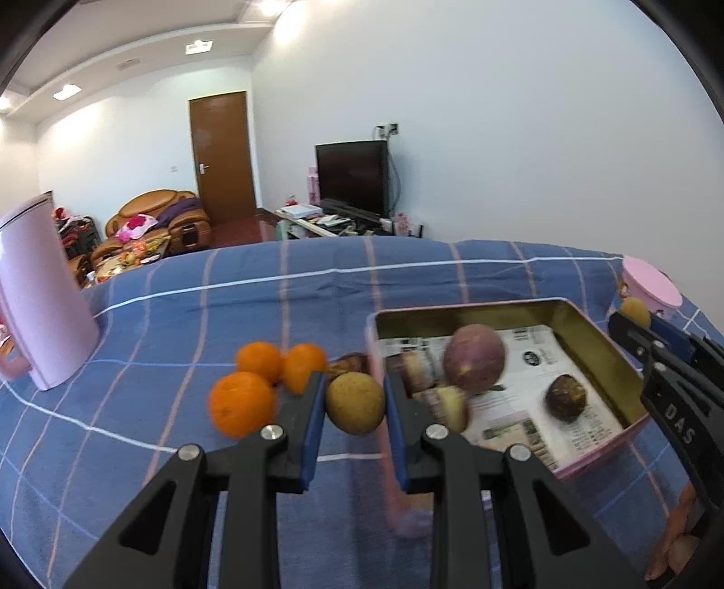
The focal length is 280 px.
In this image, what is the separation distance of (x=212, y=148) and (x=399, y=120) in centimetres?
318.8

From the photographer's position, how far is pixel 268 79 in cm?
243.4

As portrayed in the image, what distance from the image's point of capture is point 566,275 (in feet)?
0.869

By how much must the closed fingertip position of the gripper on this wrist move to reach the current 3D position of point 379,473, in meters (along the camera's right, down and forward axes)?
(0.016, 0.063, 0.015)

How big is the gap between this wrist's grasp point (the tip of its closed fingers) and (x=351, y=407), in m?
0.028

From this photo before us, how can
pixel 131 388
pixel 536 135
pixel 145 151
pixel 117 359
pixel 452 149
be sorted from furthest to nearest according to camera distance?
1. pixel 145 151
2. pixel 452 149
3. pixel 536 135
4. pixel 117 359
5. pixel 131 388

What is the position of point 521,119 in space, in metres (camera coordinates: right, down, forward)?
(0.659, -0.750, 0.749)

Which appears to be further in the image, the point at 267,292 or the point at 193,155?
the point at 193,155

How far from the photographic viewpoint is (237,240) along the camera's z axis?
9.780ft

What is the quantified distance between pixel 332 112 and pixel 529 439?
224.9cm

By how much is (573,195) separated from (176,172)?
424.9cm

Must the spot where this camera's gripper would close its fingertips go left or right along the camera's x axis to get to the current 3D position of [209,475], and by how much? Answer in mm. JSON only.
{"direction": "left", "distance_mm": 40}

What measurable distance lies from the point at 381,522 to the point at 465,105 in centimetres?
139.6

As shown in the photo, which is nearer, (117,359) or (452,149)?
(117,359)

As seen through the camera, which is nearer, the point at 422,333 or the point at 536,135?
the point at 422,333

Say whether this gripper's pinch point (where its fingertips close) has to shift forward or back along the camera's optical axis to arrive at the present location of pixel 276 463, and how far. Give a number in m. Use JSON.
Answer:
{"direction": "back", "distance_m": 0.064}

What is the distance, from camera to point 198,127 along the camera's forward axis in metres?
2.840

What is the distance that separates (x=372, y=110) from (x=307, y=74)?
42.88 inches

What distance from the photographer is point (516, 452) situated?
6.1cm

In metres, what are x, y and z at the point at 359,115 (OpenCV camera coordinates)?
(0.040, -1.279, 1.506)

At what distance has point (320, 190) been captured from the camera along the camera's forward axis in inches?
76.33

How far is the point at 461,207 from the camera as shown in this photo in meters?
1.181

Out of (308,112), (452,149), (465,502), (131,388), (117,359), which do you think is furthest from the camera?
(308,112)

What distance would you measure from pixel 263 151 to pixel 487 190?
10.661 ft

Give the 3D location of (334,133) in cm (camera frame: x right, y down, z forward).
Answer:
(-15.0, -134.2, 180.3)

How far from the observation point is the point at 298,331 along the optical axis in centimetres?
25.1

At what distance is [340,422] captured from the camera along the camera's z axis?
0.341 feet
